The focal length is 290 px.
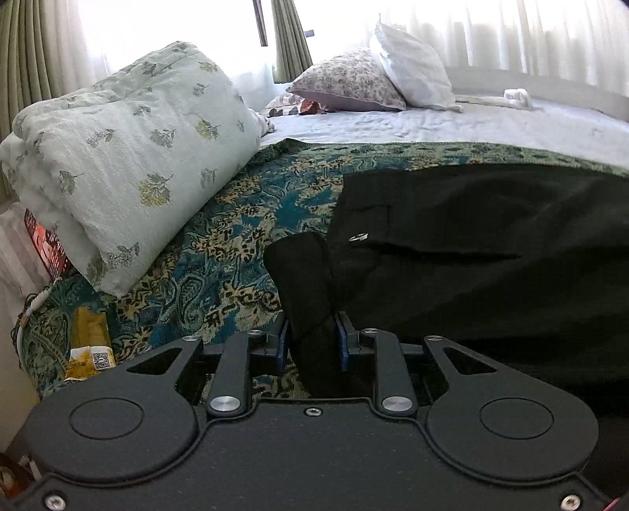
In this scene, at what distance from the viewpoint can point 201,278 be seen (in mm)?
264

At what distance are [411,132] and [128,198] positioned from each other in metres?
0.563

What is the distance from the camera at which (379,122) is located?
72.7cm

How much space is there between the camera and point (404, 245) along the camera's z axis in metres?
0.237

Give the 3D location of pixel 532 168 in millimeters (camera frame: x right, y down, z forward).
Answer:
(327, -117, 335)

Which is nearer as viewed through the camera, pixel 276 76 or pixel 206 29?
pixel 206 29

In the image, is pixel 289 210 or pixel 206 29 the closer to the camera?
pixel 289 210

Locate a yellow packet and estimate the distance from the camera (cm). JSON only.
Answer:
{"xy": [88, 346], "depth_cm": 17.7}

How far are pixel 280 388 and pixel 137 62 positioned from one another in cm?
64.1

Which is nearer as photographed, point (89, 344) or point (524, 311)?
point (524, 311)

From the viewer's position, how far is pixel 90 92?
0.359 meters

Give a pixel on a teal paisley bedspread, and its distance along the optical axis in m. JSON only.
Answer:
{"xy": [236, 236], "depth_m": 0.329}

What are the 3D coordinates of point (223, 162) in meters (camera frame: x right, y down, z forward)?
(-0.139, -0.133, 0.430)

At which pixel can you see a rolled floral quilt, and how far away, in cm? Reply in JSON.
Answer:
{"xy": [117, 156], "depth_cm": 27.9}

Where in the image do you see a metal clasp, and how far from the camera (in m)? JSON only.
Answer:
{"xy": [358, 236], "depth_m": 0.256}

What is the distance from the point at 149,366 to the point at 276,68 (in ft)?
5.475

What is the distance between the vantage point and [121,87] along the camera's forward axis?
0.393 m

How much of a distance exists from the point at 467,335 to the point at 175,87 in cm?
53.3

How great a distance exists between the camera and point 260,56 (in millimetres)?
1401

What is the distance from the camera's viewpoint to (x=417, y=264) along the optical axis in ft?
0.711

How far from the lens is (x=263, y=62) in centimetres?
141.8
